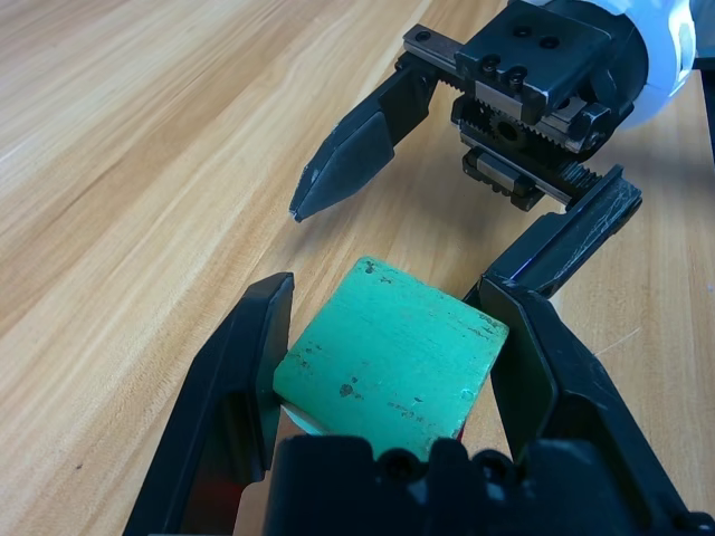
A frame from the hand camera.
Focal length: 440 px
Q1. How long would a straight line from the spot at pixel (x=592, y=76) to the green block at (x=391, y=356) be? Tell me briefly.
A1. Around 11.4 cm, point to point.

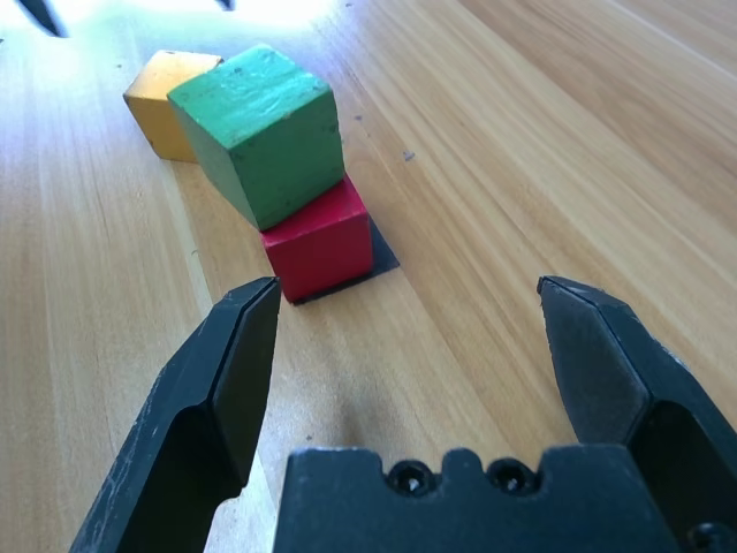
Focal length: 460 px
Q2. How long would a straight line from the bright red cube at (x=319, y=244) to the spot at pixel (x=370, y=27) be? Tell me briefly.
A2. Around 21.4 cm, point to point.

